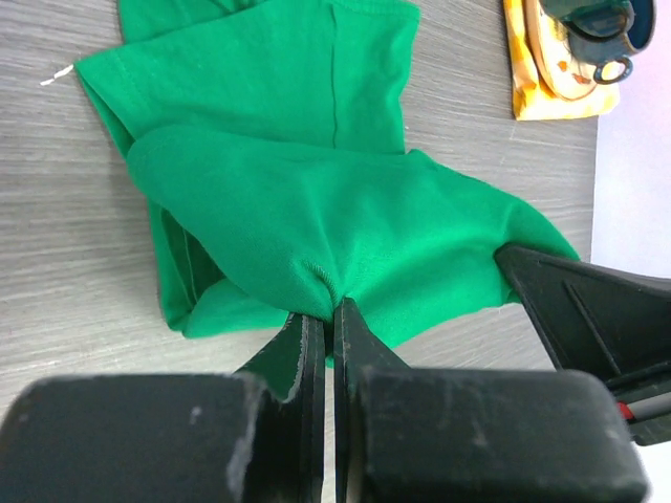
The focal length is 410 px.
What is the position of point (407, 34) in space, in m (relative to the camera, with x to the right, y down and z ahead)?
(0.055, -0.169, 0.315)

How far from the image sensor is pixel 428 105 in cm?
37.4

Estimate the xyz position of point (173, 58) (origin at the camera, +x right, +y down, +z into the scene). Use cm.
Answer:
(-9.1, -11.0, 22.8)

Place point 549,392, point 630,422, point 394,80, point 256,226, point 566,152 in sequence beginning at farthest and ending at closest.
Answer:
point 566,152 → point 394,80 → point 630,422 → point 256,226 → point 549,392

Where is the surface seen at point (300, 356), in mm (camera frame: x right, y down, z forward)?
(-8, 22, 87)

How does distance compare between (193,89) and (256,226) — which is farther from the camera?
(193,89)

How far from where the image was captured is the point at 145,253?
23.7 cm

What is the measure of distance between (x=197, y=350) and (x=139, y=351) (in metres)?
0.035

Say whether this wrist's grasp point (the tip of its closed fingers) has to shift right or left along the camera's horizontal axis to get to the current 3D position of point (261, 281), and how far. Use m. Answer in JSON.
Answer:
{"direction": "left", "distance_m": 0.022}

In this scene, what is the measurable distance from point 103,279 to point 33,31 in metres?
0.126

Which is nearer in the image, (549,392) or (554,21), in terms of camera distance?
(549,392)

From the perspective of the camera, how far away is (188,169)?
191 millimetres

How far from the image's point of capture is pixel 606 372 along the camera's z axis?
0.194 m

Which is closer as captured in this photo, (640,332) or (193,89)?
(640,332)

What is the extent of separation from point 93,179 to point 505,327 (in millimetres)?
445

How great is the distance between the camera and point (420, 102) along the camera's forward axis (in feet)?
1.205

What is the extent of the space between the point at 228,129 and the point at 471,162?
266mm

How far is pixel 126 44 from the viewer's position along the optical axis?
8.67 inches

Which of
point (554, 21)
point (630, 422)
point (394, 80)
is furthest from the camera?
point (554, 21)

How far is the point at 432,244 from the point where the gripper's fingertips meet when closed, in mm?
60

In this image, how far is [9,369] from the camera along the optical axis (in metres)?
0.203

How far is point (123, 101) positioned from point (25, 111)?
0.044 meters

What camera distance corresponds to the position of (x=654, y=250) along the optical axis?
0.587 metres

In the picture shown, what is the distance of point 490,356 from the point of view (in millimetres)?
472

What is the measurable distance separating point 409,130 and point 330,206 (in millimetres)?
222

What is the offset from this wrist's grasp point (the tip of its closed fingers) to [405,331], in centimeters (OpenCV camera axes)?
(3.2, 1.4, 2.3)

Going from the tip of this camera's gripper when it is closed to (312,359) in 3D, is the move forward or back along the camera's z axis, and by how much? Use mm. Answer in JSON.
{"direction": "back", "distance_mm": 61}
